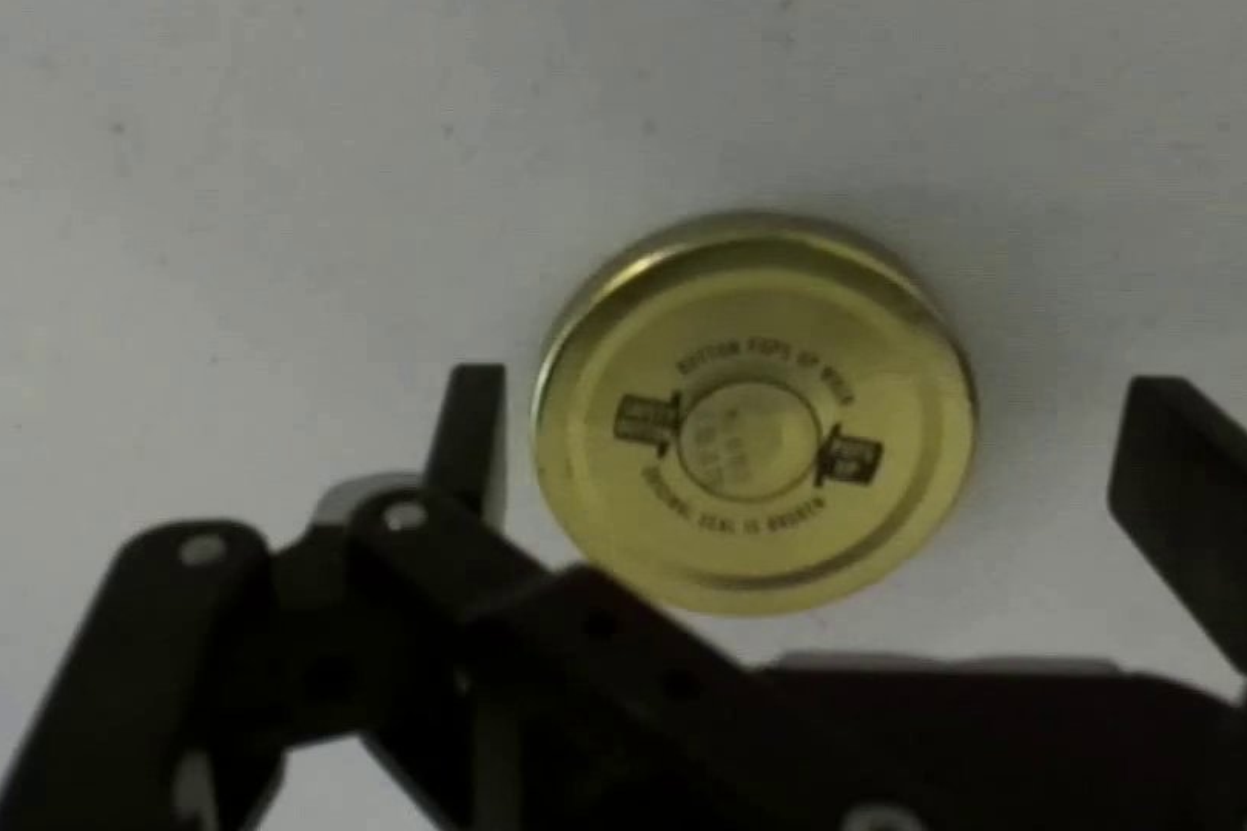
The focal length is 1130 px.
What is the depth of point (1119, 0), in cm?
15.0
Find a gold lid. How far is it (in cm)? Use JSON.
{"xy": [754, 404], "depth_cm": 16.8}
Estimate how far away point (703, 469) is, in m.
0.172
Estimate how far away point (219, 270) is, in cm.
17.0
